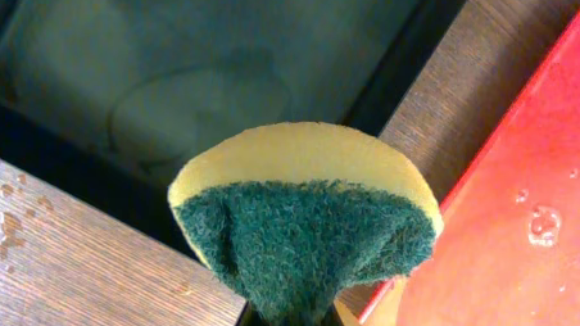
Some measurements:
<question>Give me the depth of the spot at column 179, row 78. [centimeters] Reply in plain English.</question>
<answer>The spot at column 179, row 78 is at a depth of 22.0 centimeters.</answer>
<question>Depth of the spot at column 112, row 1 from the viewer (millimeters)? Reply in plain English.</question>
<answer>In camera coordinates, the spot at column 112, row 1 has a depth of 208 millimeters.</answer>
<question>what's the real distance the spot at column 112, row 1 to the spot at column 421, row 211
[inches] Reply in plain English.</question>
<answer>The actual distance between the spot at column 112, row 1 and the spot at column 421, row 211 is close to 7.8 inches.</answer>
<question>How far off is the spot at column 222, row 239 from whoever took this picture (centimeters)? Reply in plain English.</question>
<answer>The depth of the spot at column 222, row 239 is 7.7 centimeters.</answer>
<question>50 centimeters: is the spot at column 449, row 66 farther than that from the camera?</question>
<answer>Nope.</answer>
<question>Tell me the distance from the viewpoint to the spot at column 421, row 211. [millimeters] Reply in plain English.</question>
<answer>The spot at column 421, row 211 has a depth from the camera of 75 millimeters.</answer>
